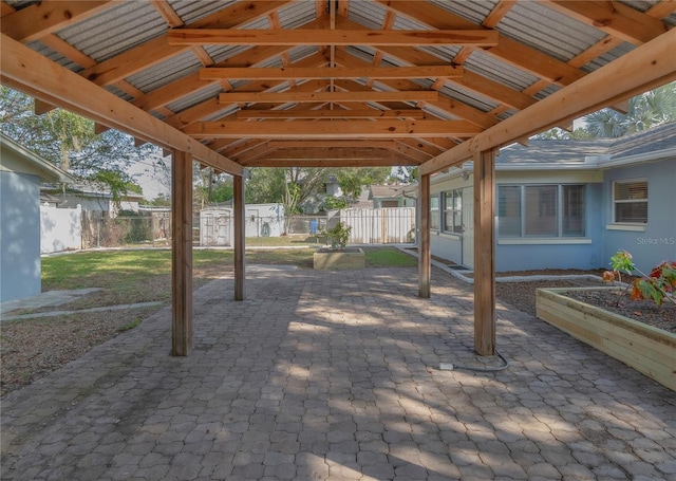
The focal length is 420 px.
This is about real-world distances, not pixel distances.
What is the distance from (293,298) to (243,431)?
517cm

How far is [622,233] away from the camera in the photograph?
32.5 feet

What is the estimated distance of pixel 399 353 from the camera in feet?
16.5

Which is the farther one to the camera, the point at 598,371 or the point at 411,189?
the point at 411,189

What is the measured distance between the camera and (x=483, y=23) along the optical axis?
3.31 metres

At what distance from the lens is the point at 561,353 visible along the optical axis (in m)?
4.94

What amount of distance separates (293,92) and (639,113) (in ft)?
94.3

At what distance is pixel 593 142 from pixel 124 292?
535 inches

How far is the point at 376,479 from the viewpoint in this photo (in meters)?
2.61

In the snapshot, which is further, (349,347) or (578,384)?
(349,347)

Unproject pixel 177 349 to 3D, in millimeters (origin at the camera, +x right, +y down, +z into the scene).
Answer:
(-1886, 1282, 4984)

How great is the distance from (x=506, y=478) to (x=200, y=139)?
478 centimetres

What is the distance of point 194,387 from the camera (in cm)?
407

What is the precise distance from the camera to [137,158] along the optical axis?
2566 centimetres

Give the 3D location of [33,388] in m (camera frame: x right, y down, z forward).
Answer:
(-2.92, 1.42, 4.05)

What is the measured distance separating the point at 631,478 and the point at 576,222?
368 inches

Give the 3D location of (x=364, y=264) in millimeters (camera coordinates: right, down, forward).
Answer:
(849, 766, 13336)

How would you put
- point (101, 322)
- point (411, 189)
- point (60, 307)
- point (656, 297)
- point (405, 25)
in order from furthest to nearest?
point (411, 189) > point (60, 307) > point (101, 322) > point (656, 297) > point (405, 25)

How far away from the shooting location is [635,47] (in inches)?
111

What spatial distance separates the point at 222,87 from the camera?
4672mm

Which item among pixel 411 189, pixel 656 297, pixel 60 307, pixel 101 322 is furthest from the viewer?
pixel 411 189

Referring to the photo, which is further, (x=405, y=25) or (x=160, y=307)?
(x=160, y=307)

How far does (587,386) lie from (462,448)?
1.83 metres
